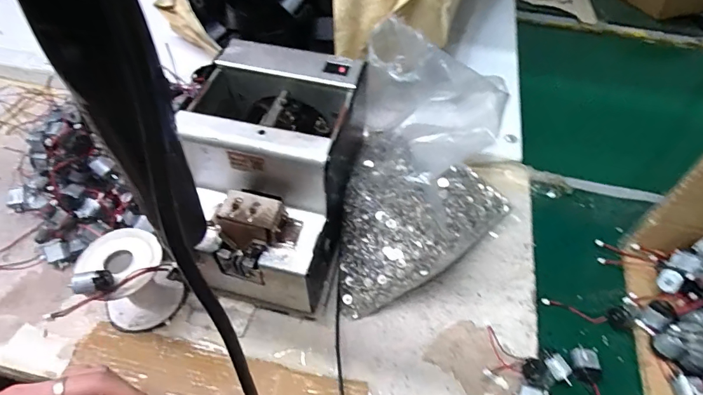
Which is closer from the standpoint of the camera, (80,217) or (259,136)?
(259,136)

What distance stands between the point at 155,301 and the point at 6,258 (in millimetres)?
160

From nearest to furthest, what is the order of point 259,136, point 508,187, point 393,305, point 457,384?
point 259,136, point 457,384, point 393,305, point 508,187

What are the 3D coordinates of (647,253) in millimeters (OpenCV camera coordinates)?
(287, 55, 401)

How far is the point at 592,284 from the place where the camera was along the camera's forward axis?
39.6cm

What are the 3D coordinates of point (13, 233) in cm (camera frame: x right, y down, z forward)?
(-33.9, 3.6, 41.6)

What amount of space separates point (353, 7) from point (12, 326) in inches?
16.84

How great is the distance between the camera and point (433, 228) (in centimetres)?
35.5

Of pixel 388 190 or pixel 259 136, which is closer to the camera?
pixel 259 136

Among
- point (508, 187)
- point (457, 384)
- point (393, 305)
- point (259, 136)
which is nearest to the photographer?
point (259, 136)

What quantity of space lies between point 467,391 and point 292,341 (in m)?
0.150

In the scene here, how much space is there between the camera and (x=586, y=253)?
419 millimetres

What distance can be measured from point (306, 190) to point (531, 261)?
23.8 centimetres

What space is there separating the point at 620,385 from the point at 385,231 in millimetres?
230

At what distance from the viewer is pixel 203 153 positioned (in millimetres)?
314

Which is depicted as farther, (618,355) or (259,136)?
(618,355)

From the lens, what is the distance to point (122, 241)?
1.122ft

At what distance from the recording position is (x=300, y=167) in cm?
30.5

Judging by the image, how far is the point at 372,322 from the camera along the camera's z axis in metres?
0.366

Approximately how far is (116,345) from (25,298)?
0.102 meters

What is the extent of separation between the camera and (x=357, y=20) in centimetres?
41.7

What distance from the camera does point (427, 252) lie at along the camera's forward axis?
0.346m

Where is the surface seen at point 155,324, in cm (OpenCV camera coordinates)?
(-17.0, 11.0, 35.8)
